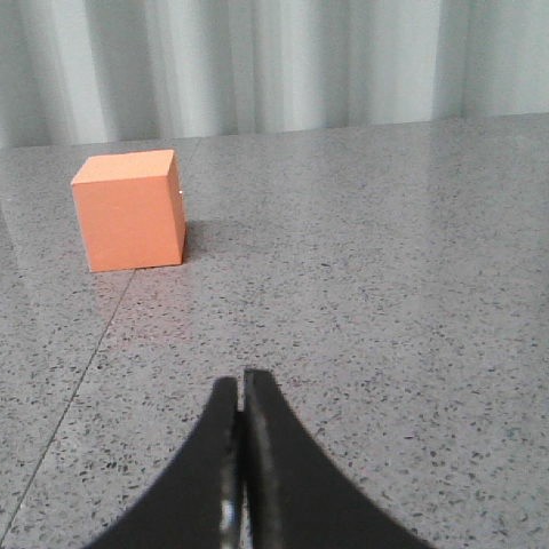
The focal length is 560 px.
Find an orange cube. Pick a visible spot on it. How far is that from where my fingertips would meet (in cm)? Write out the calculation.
Where the fingertips would meet: at (248, 415), depth ~ 11.7 cm
Orange cube: at (129, 208), depth ~ 35.7 cm
Forward = object depth - fingertip depth = 35.7 - 11.7 = 24.0 cm
Right of the fingertips ~ -6.9 cm
Down from the fingertips ~ -6.5 cm
Straight-line distance = sqrt(forward**2 + right**2 + down**2) = sqrt(24.0**2 + (-6.9)**2 + (-6.5)**2) = 25.8 cm
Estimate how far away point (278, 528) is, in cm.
6.4
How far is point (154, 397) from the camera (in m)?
0.253
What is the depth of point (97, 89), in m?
0.670
